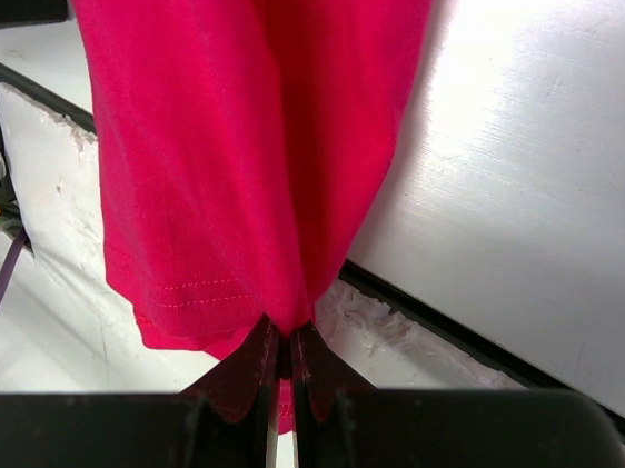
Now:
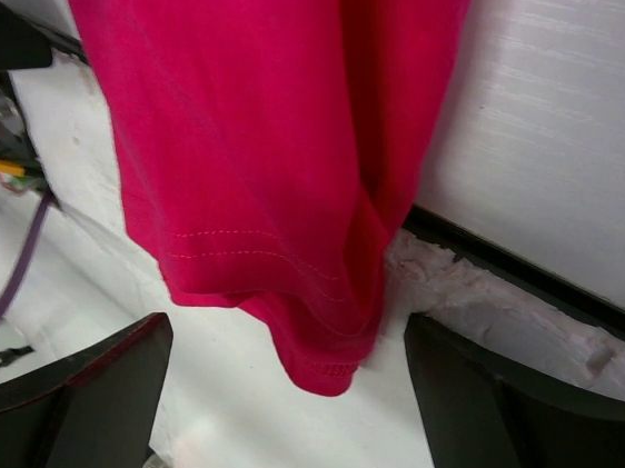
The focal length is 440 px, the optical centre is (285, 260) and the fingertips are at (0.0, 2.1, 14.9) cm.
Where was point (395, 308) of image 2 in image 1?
[342, 352]
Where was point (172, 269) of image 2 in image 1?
[160, 317]
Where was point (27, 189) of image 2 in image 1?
out of view
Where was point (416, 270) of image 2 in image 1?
[359, 320]
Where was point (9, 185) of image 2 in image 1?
out of view
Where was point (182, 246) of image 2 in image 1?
[169, 297]
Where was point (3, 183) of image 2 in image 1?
out of view
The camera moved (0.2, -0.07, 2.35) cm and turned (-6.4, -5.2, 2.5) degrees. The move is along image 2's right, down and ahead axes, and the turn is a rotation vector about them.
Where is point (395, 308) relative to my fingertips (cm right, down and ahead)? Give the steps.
Same point in image 1: (342, 352)
Lens distortion: small
With the camera's turn undone = (342, 352) rotated by (6.4, 5.2, -2.5) degrees = (385, 299)
Disparity in x = 385 − 395 = -10 px
Pixels from centre = 385 − 285 = 100 px
Depth = (focal length × move right − pixels from centre × move ahead) ÷ disparity = (440 × 0.2 − 100 × 2.35) ÷ (-10) = (88 − 235) ÷ (-10) = -147 ÷ (-10) = 14.7 cm
Right of the camera = (x − centre x) × depth ÷ focal length = (395 − 285) × 14.7 ÷ 440 = 3.7 cm
Down from the camera = (y − centre y) × depth ÷ focal length = (308 − 260) × 14.7 ÷ 440 = 1.6 cm
Offset = (right, down, depth) − fingertips = (3.7, 1.6, 14.7) − (0.0, 2.1, 14.9) = (3.7, -0.5, -0.2) cm
Is that point where the fingertips would close? maybe
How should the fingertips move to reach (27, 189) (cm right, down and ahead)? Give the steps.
Same point in image 1: out of view, so can't triangulate
Estimated depth ≈ 28.7 cm
Right of the camera ≈ -17.0 cm
Down from the camera ≈ -4.7 cm
Offset = (right, down, depth) − fingertips = (-17.0, -4.7, 28.7) − (0.0, 2.1, 14.9) = (-17.0, -6.8, 13.8) cm
Is that point where the fingertips would close? no
